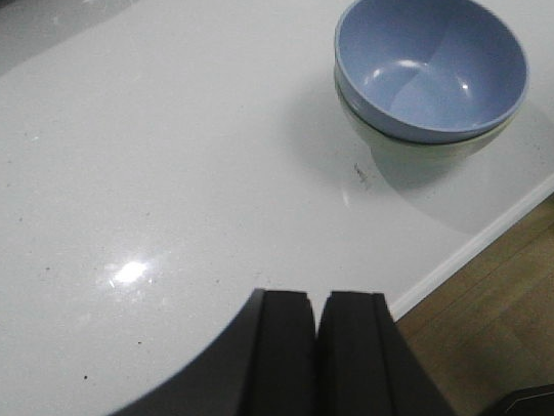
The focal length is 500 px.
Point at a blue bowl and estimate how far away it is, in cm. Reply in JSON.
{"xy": [431, 70], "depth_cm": 39.9}
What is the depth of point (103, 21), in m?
0.480
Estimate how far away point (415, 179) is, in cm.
37.4
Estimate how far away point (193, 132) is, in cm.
40.8
